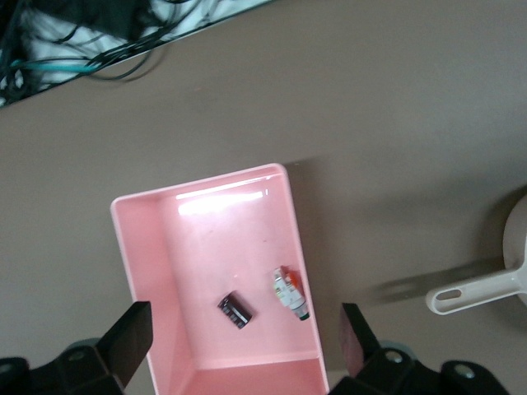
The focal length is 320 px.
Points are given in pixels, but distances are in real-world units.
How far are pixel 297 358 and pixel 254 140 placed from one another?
1.154ft

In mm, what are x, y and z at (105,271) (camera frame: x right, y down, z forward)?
(-279, 122, 552)

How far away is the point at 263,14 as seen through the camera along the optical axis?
0.48m

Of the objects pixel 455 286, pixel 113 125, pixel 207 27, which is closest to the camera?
pixel 455 286

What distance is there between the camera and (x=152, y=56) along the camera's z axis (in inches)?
20.03

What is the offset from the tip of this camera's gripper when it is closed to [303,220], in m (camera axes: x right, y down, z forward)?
(0.068, -0.032, 0.328)

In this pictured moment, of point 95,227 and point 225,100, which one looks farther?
point 95,227

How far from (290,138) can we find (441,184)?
22.7cm

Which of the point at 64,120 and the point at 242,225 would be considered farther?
the point at 64,120

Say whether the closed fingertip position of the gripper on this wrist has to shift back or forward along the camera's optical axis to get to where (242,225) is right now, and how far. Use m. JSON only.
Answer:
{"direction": "forward", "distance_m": 0.341}

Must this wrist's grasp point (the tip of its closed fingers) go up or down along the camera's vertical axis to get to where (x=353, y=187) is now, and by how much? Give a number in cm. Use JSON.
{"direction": "up", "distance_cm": 8.3}

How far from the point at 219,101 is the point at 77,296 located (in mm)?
425

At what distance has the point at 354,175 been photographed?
0.47m

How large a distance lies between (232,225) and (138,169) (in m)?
0.18

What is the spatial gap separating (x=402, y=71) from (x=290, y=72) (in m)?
0.16

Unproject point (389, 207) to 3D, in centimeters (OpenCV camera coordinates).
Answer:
(18.3, 0.9, 47.0)

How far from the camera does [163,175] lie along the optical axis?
521 millimetres

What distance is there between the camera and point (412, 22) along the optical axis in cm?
44.5

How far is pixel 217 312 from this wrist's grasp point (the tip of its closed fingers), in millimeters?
386

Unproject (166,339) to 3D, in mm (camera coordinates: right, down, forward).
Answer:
(-152, 211, 484)

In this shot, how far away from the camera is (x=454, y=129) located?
1.468 ft

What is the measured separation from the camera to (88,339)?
0.56 m

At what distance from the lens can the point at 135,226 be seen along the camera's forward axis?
465 mm

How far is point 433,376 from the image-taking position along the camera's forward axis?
3.98 inches

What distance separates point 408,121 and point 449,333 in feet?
1.05

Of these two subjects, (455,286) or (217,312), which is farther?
(217,312)

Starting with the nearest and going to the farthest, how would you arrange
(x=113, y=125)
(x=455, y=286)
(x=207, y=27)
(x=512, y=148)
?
1. (x=455, y=286)
2. (x=512, y=148)
3. (x=207, y=27)
4. (x=113, y=125)
